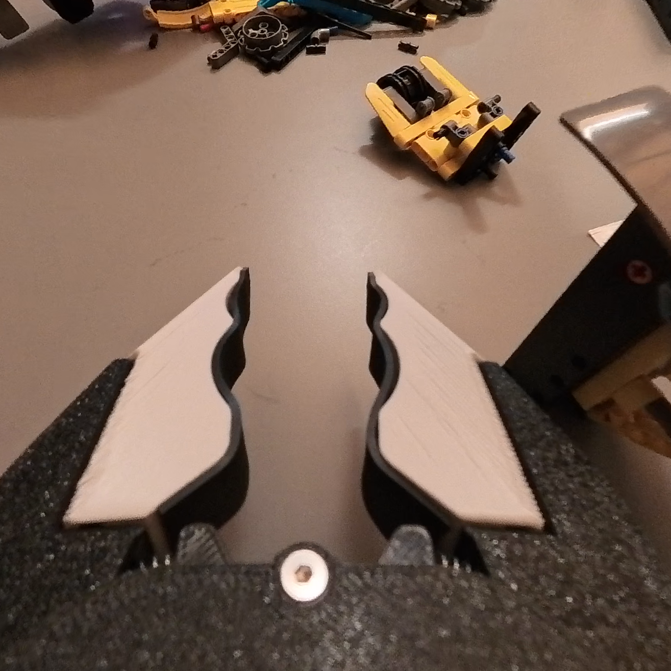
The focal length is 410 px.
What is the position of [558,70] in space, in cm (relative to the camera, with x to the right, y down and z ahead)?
(16.9, -20.4, 31.5)

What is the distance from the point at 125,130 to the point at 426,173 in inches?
8.00

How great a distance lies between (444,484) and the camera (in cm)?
7.0

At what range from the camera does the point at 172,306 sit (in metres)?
0.202

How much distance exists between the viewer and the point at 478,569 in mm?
64

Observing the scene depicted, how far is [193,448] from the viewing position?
7.3 cm

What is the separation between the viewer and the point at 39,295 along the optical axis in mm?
201

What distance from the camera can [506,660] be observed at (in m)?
0.048

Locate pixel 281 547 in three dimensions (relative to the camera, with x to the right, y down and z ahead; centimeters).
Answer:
(-2.1, 7.8, 15.6)

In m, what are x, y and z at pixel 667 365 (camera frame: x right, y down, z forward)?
(0.092, 0.008, 0.121)

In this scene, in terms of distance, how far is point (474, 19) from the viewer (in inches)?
13.78

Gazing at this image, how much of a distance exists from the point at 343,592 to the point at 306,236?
0.646ft

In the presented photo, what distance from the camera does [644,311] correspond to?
0.390ft

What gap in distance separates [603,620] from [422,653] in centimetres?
2.5

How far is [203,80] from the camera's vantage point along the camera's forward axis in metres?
0.295
